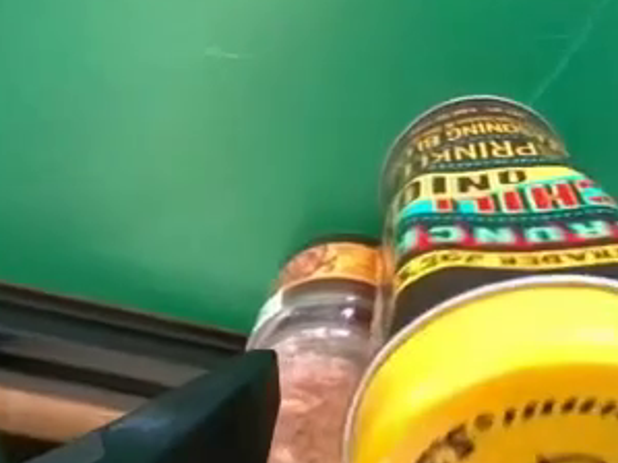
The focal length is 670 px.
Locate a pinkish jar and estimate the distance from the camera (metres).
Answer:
(321,333), 0.142 metres

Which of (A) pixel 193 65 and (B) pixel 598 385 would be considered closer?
(B) pixel 598 385

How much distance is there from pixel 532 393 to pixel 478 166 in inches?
2.47

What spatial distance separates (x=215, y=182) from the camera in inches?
7.19

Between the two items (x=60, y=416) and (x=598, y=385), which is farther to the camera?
(x=60, y=416)

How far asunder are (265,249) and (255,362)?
0.09 m

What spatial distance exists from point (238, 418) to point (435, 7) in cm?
10.8

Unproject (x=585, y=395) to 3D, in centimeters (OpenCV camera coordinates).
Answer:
(3.0, 1.8, 6.8)

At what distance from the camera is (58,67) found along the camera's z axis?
6.92 inches

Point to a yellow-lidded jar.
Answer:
(557,445)

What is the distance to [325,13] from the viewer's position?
0.533 ft

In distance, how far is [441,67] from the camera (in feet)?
0.54

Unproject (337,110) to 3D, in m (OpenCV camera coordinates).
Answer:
(0.008, -0.030, 0.171)

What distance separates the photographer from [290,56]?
167 mm

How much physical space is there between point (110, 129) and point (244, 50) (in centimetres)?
4.1

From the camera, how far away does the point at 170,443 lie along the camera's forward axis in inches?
3.06

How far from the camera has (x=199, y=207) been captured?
0.610ft

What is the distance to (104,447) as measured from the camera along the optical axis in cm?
7.4
